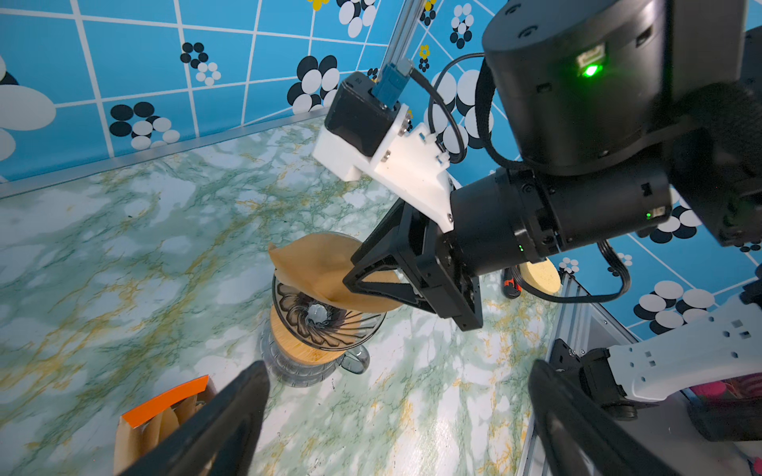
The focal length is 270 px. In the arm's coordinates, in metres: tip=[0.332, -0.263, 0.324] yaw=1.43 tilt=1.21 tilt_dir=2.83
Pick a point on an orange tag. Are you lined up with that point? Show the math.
Orange tag: at (141, 413)
Where the gripper would land if lowered vertically: (286, 438)
Error right in the image: about -0.117 m
Error up in the image: about 0.007 m
Image right, in the arm's axes = (cos(yaw), sin(yaw)) = (cos(1.43), sin(1.43)) = (0.140, 0.990)
Image up, in the arm's axes = (-sin(yaw), cos(yaw)) = (-0.990, 0.140)
Move = error right * image right + error up * image up = -0.117 * (0.140, 0.990) + 0.007 * (-0.990, 0.140) = (-0.023, -0.115) m
Target = tip + move = (0.332, -0.263) + (-0.023, -0.115) = (0.309, -0.378) m
Distance to move = sqrt((-0.023)^2 + (-0.115)^2) = 0.117 m
Lined up (within 0.02 m)? 0.117 >= 0.02, so no
